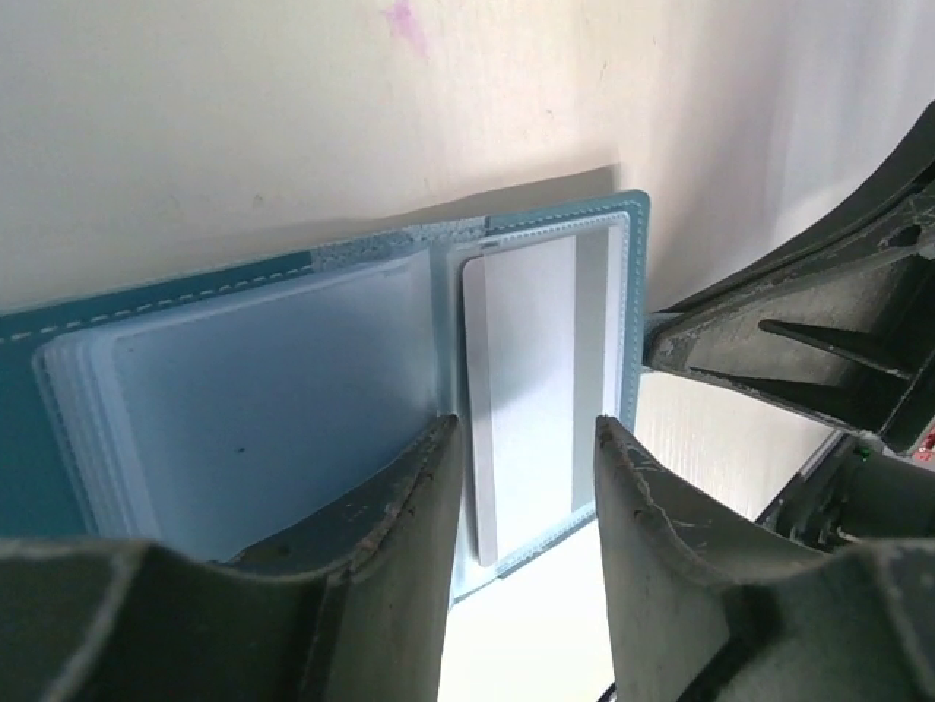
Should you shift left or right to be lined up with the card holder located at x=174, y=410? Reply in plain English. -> Left for the card holder located at x=174, y=410.
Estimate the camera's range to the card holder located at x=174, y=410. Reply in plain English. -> Estimated at 103 millimeters.
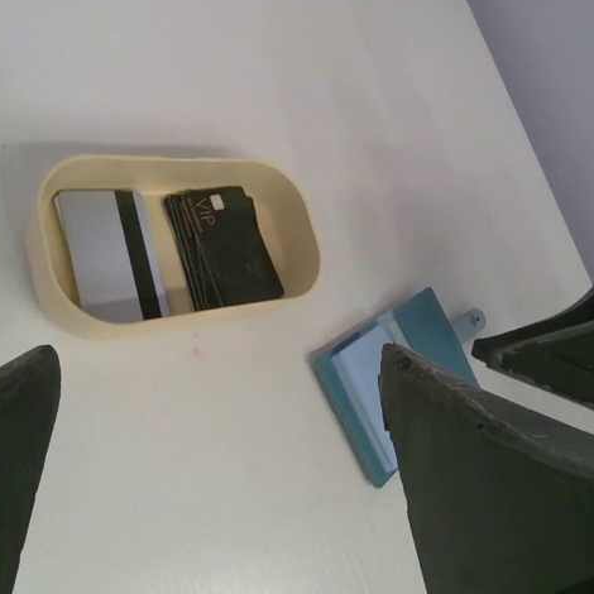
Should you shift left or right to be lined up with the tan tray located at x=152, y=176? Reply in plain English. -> Left for the tan tray.
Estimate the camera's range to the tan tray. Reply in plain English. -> Estimated at 354 millimeters.
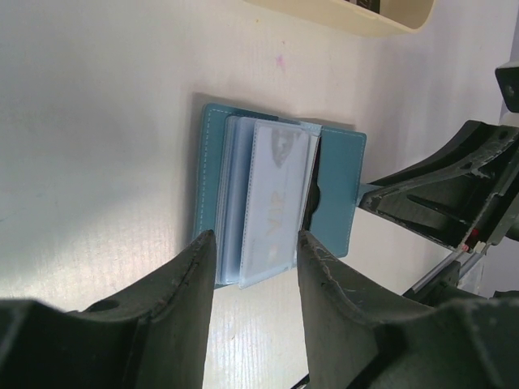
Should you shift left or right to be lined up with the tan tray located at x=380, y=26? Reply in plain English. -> Right for the tan tray.
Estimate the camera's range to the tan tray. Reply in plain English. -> Estimated at 224 millimeters.
